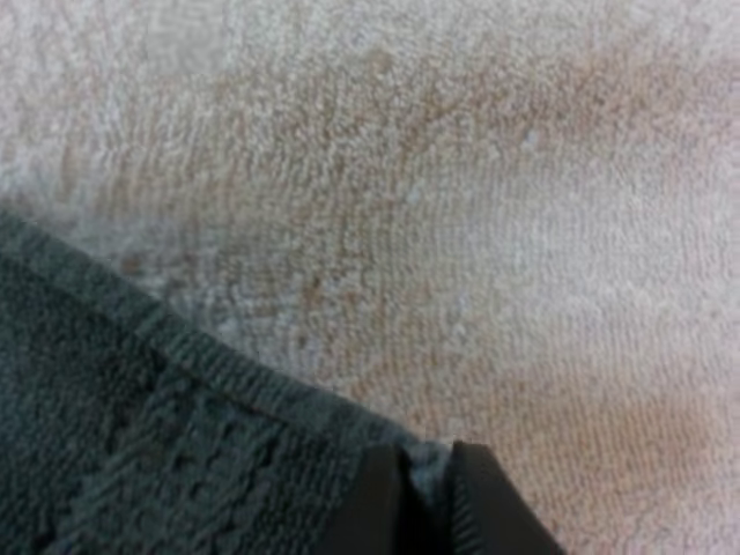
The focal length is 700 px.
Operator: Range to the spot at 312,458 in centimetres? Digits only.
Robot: 14.2
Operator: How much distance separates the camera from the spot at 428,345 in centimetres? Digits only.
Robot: 16.2
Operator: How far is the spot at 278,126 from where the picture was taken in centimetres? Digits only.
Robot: 15.2
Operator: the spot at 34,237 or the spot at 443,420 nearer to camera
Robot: spot at 34,237
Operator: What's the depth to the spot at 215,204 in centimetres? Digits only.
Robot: 14.8
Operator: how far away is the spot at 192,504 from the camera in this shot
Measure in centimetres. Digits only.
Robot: 13.9
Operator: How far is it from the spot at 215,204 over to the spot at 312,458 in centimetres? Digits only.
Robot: 5.6
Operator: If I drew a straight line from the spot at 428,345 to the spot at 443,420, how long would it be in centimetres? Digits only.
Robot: 1.8
